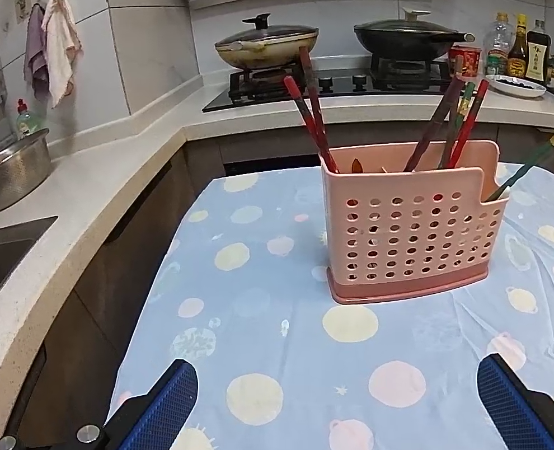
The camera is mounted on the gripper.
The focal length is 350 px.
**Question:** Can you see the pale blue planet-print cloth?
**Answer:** yes

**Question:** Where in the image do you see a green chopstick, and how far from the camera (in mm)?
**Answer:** x=535, y=158, 262 mm

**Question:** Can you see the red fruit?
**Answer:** no

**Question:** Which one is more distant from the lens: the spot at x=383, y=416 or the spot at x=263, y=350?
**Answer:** the spot at x=263, y=350

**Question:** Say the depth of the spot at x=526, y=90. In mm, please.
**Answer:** 758 mm

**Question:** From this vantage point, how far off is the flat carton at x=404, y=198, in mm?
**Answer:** not found

